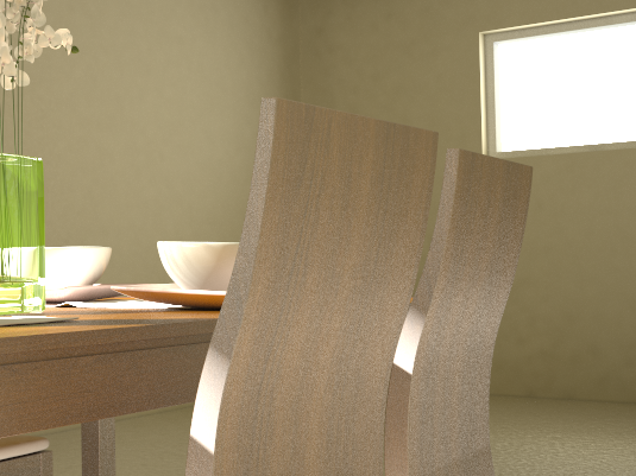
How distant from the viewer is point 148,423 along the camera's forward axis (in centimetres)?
581

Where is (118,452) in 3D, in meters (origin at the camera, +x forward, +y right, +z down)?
(4.87, -0.93, 1.01)

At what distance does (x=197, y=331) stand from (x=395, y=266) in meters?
0.27

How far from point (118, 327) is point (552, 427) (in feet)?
15.4

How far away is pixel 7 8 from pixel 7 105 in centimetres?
370

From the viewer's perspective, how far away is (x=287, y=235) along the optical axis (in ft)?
3.39

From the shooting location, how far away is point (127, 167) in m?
6.03

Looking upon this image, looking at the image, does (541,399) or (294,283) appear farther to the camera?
(541,399)

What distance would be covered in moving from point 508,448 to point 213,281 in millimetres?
3615

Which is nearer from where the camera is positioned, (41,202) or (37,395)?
(37,395)

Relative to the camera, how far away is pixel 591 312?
21.9ft

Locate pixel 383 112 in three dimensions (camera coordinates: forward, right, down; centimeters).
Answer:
(741, 45, -88)

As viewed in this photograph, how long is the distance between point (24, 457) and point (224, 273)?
96 centimetres

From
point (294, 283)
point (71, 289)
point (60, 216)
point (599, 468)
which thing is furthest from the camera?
point (60, 216)

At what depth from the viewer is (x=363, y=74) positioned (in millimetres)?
7491

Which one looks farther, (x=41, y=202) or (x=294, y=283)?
(x=41, y=202)

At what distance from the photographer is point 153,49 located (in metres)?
6.28

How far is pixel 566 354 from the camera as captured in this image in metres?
6.75

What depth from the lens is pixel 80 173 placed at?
569 centimetres

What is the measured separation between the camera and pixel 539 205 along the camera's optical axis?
6.85 metres

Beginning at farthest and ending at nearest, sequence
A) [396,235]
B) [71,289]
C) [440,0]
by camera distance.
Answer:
1. [440,0]
2. [71,289]
3. [396,235]

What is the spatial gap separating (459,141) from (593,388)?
1.79 metres

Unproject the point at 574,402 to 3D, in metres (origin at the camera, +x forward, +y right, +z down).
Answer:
(6.59, 1.54, 1.00)
